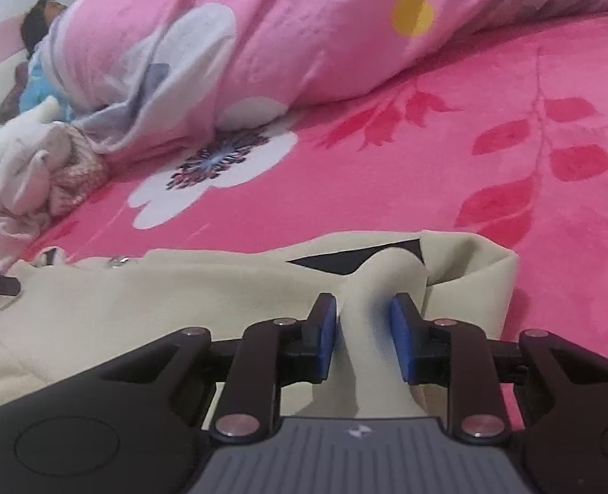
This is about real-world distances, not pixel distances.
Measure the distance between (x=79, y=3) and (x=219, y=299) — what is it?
1.939 ft

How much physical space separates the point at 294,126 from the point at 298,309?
0.339 metres

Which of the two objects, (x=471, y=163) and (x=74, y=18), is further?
(x=74, y=18)

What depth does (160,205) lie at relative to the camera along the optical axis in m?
0.454

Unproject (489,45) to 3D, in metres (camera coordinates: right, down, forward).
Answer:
(0.226, -0.250, 0.437)

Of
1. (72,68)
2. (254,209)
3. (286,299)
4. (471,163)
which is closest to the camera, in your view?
(286,299)

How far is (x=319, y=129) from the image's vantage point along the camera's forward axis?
1.425 feet

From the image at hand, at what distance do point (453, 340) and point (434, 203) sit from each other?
195 mm

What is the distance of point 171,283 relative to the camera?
0.195 m

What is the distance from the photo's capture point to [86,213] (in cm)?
55.7

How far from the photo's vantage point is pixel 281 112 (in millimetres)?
455

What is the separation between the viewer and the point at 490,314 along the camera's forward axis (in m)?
0.145

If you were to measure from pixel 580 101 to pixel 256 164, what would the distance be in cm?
32.1

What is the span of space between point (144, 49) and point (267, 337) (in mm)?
475

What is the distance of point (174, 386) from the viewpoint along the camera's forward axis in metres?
0.070

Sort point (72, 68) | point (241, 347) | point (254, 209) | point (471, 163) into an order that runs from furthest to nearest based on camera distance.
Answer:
point (72, 68)
point (254, 209)
point (471, 163)
point (241, 347)

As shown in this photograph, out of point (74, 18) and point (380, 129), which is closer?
point (380, 129)

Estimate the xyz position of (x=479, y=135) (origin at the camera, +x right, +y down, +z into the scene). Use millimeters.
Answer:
(140, -89, 306)

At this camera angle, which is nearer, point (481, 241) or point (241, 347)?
point (241, 347)

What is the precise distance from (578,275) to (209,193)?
34.4 cm

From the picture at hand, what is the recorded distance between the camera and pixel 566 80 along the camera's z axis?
316 mm

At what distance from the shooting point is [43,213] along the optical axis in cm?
59.4

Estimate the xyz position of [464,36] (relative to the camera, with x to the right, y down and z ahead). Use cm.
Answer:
(20.0, -26.8, 45.5)
